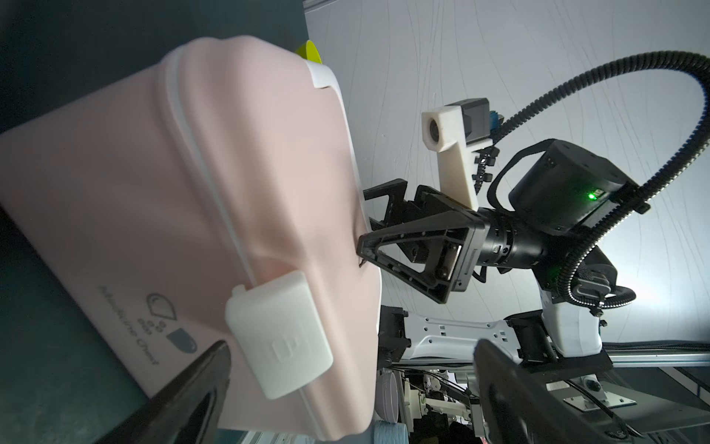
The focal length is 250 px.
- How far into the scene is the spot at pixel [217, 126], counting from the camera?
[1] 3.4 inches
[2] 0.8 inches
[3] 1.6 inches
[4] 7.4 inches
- 1
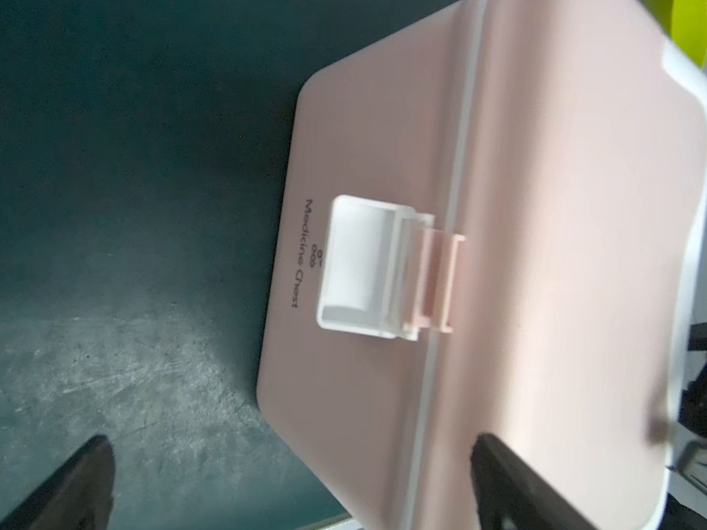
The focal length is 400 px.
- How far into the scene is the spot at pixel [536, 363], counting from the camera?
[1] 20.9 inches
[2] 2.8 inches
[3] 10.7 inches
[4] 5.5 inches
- 4
